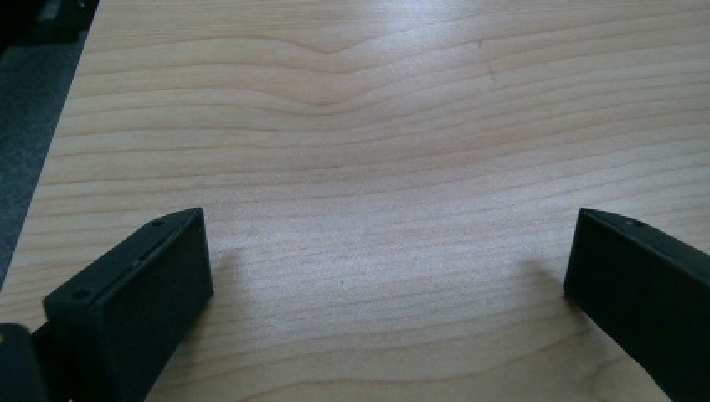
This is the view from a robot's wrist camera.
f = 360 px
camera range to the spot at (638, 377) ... 0.085 m
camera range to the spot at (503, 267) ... 0.098 m
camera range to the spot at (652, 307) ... 0.064 m
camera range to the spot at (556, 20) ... 0.141 m
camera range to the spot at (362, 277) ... 0.097 m
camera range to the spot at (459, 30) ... 0.139 m
